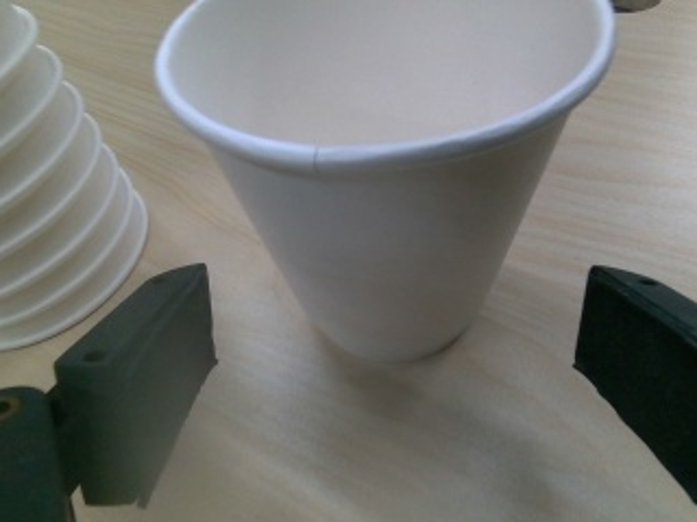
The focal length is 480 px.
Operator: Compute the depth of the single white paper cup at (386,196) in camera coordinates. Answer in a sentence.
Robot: Along the camera's viewing axis, the single white paper cup at (386,196) is 2.9 in out.
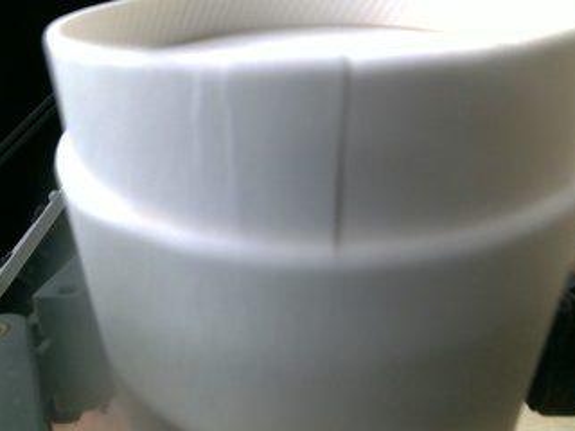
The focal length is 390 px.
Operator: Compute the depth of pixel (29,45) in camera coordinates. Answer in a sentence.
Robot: Along the camera's viewing axis, pixel (29,45) is 39.2 in out.
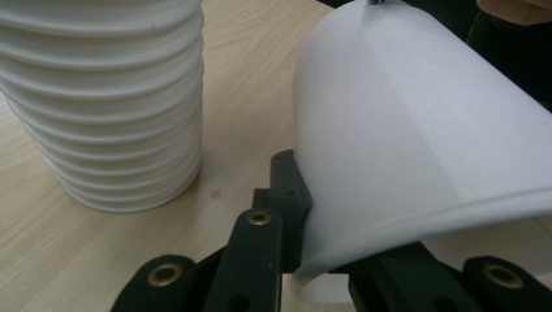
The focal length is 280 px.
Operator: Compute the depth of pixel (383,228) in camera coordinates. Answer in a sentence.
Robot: Along the camera's viewing axis, pixel (383,228) is 2.5 in out.
